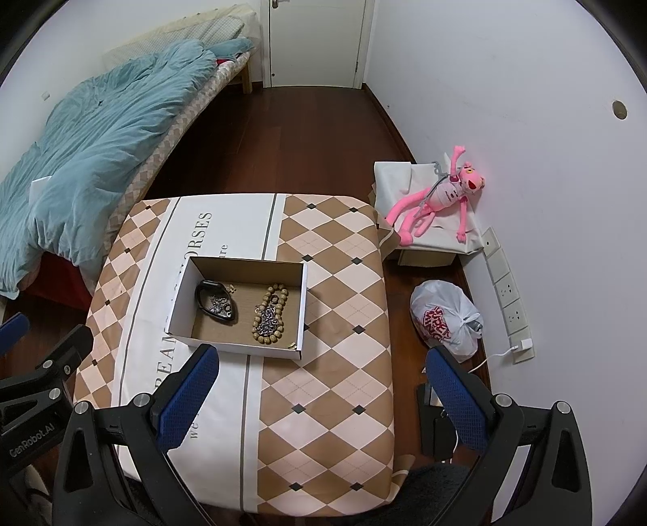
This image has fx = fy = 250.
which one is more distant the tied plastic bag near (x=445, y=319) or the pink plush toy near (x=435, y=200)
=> pink plush toy
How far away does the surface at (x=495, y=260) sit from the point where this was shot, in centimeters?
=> 67.4
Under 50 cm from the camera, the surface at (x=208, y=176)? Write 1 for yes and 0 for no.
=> 0
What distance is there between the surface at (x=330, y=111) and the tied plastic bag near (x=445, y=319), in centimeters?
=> 169.4
